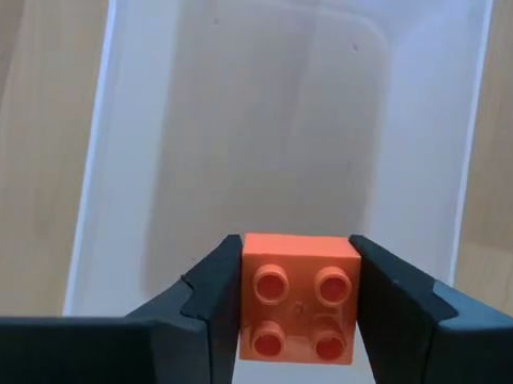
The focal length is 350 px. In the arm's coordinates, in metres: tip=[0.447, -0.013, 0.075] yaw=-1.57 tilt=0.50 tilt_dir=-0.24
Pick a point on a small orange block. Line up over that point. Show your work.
Small orange block: at (300, 268)
Where the gripper would land: (296, 256)
Error right in the image: about -0.003 m
Error up in the image: about -0.002 m
Image right, in the arm's axes = (cos(yaw), sin(yaw)) = (cos(-1.57), sin(-1.57)) = (0.001, -1.000)
Image up, in the arm's axes = (-sin(yaw), cos(yaw)) = (1.000, 0.001)
Move = error right * image right + error up * image up = -0.003 * (0.001, -1.000) + (-0.002) * (1.000, 0.001) = (-0.002, 0.003) m
Goal = tip + move = (0.447, -0.013) + (-0.002, 0.003) = (0.445, -0.010) m
Length of the move = sqrt((-0.002)^2 + 0.003^2) = 0.004 m
Already lined up (within 0.02 m)? 0.004 < 0.02, so yes
